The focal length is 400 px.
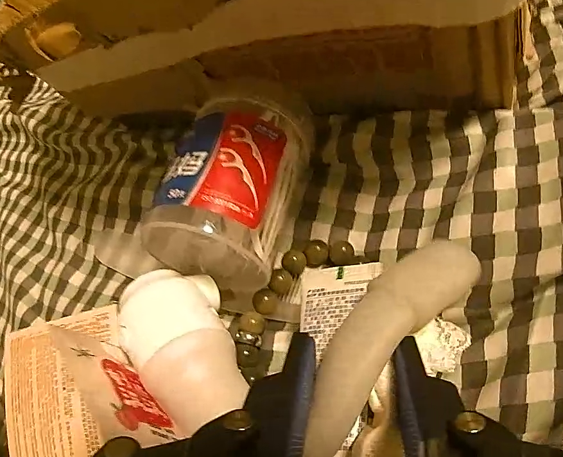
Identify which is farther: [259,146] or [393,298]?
[259,146]

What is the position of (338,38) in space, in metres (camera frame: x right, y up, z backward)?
(0.020, 0.074, -0.140)

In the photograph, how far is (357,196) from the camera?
18.5 cm

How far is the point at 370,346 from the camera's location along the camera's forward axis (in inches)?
4.10

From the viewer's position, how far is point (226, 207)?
14.7 centimetres

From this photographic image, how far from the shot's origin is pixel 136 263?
0.709ft

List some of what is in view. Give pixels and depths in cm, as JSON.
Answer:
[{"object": "long whitish tube", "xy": [391, 301], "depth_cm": 11.0}, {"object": "small barcoded tube", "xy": [334, 301], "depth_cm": 13.8}, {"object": "floss-pick jar", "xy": [225, 191], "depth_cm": 14.9}, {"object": "open cardboard box", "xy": [289, 6], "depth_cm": 12.3}]

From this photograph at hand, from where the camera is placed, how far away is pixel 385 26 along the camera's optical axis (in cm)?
12.7

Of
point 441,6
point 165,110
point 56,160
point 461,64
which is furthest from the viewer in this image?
point 56,160

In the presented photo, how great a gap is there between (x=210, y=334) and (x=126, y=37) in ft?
0.419

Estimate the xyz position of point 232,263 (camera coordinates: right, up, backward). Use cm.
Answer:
(-1.9, -1.3, -15.3)

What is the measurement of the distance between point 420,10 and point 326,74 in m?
0.060

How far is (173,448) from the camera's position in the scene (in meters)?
0.076

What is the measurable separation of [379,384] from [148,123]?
218mm

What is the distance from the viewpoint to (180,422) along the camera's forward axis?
5.16 inches

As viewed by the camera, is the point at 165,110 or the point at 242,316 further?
the point at 165,110

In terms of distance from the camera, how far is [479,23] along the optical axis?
112mm

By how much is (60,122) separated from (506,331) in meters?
0.341
